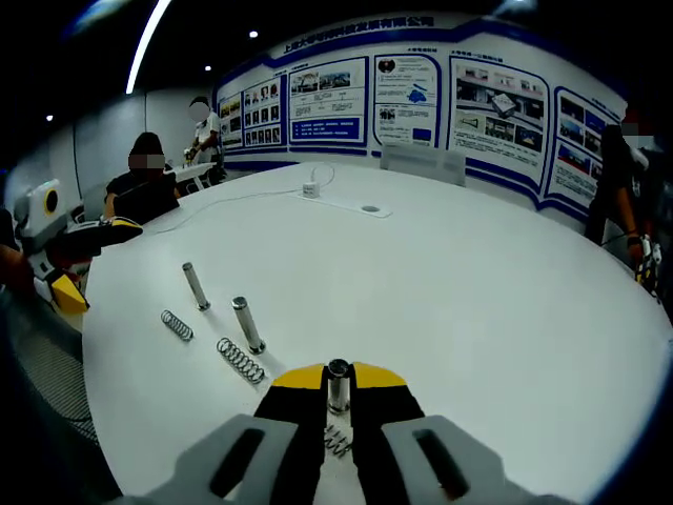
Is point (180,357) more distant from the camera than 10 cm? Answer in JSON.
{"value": true}
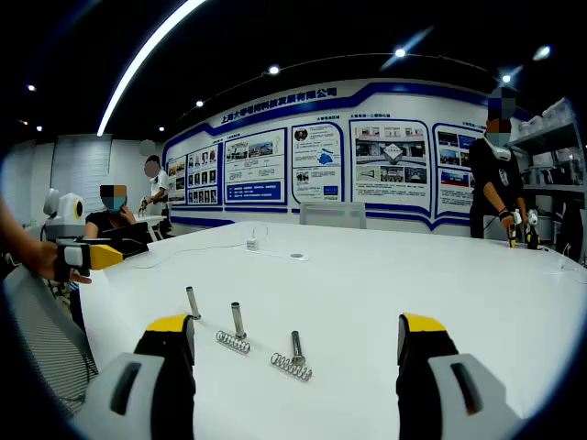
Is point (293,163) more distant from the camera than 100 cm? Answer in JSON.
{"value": true}
